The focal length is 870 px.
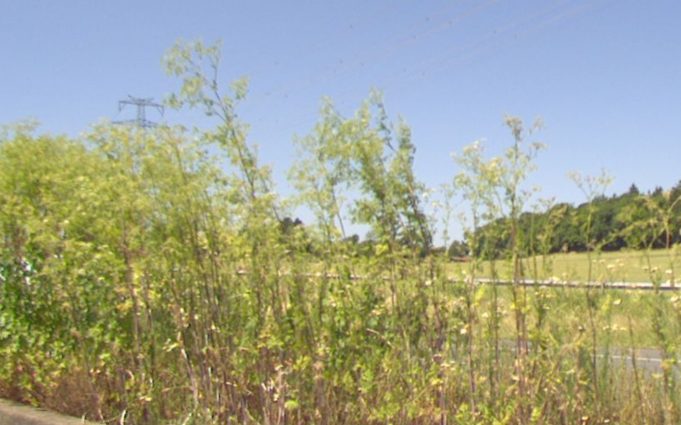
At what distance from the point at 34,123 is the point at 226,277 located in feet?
11.1

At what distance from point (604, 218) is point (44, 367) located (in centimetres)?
380

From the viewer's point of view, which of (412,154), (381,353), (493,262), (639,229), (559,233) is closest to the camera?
(639,229)

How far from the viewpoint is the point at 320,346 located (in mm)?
3755

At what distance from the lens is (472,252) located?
123 inches

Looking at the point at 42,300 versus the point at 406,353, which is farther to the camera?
the point at 42,300

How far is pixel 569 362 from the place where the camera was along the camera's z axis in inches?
146

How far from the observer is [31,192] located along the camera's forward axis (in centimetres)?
699

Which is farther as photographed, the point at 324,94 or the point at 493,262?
the point at 324,94

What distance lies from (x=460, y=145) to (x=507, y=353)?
1.07m

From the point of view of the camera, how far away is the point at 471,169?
3618 millimetres

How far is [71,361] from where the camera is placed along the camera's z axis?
4883 millimetres

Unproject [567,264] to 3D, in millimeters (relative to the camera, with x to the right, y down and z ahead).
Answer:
(757, 165, 2843)

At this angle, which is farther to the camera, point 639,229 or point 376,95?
point 376,95

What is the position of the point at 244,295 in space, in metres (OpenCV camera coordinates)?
(-0.44, 0.39, 4.25)

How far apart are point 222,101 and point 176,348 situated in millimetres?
1318

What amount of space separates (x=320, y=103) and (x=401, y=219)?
0.77 meters

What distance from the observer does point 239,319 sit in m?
4.23

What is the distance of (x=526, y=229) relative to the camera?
3.00 metres

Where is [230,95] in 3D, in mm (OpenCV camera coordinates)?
(-471, -500, 4025)

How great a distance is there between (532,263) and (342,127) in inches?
60.7

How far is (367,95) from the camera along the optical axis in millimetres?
4412

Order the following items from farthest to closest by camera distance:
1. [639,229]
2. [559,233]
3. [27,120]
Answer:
1. [27,120]
2. [559,233]
3. [639,229]
